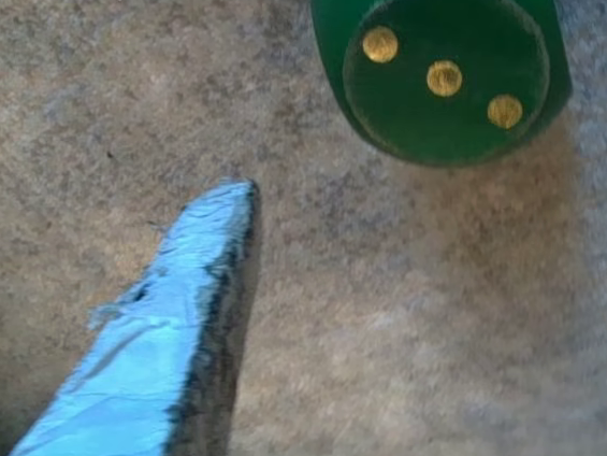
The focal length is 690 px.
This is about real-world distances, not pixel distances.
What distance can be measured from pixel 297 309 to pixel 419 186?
0.079 m

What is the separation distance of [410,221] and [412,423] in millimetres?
122

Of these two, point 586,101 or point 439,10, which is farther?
point 586,101

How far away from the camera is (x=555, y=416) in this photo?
11.42 inches

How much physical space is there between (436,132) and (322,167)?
7.9cm

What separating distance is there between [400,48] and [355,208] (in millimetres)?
99

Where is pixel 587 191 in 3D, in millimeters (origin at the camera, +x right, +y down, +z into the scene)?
(91, -12, 213)

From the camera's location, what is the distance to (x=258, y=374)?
1.010 ft

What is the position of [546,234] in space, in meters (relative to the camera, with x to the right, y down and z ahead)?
(0.083, 0.002, 0.227)

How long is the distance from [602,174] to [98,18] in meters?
0.158

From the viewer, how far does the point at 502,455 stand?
31.7 cm

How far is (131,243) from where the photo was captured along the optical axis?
26.7 centimetres

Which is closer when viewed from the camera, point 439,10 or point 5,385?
point 439,10

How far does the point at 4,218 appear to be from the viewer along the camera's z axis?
0.271 meters

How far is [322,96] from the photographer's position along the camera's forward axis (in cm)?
21.0

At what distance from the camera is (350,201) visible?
0.234 metres

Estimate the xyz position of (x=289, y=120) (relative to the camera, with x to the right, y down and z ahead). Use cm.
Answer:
(-0.4, -3.3, 21.8)

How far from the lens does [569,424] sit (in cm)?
29.2

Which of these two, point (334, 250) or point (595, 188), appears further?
point (334, 250)

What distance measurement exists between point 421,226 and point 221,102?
0.077 meters

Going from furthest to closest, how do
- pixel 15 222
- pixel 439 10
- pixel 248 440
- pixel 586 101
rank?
pixel 248 440 > pixel 15 222 > pixel 586 101 > pixel 439 10

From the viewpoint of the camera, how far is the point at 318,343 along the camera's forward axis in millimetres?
287

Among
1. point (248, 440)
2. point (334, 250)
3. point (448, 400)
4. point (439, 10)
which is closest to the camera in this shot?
point (439, 10)
